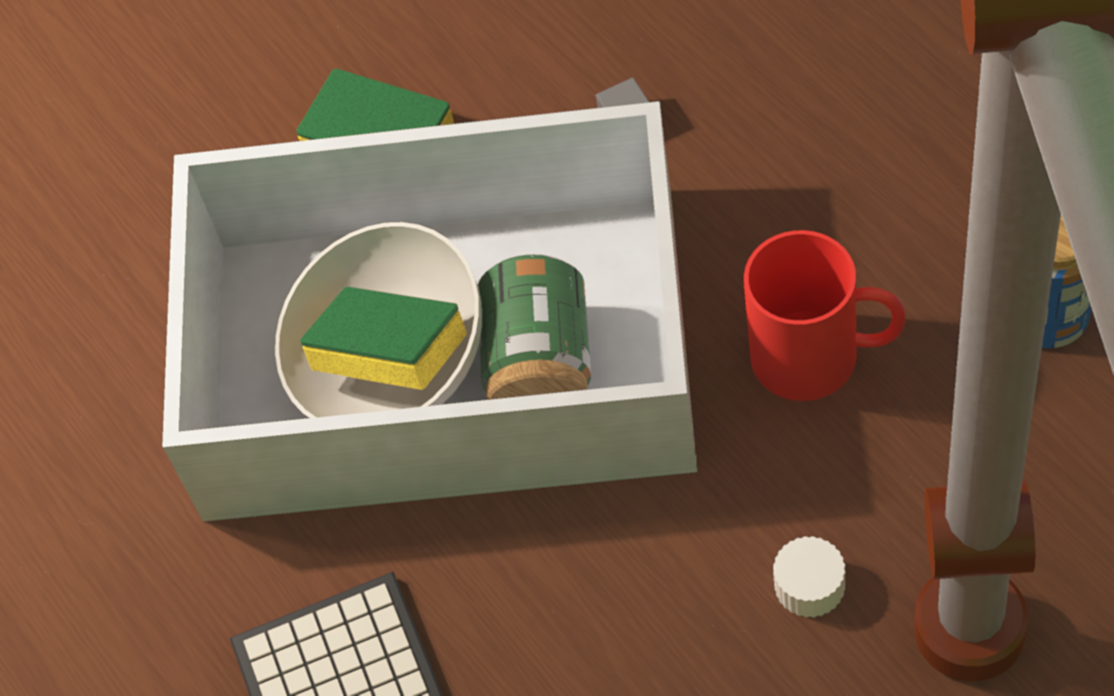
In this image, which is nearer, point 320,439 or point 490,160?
point 320,439

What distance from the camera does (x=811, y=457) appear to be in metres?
1.75

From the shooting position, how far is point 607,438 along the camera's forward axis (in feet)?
5.60

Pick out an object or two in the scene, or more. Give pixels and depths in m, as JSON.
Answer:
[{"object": "cap", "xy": [809, 577], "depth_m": 1.673}, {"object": "mug", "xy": [807, 292], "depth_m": 1.793}]

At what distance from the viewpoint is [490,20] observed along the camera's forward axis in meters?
2.01

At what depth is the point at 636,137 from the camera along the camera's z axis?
181.2 centimetres

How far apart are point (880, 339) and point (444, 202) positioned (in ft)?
1.21

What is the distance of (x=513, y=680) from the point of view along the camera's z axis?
5.540 ft

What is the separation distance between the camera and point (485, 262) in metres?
1.88

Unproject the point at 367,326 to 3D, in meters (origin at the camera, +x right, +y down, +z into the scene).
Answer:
(-0.144, -0.016, 1.778)

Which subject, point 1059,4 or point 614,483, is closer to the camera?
point 1059,4

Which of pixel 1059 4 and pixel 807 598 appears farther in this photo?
pixel 807 598

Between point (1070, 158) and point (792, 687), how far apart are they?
2.395 feet

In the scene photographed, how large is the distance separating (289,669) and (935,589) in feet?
1.54

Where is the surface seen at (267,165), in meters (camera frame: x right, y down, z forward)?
(-0.226, -0.142, 1.818)

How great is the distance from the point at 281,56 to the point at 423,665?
0.60 m

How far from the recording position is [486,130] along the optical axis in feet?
5.90

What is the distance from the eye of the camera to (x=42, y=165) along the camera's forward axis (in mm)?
1981
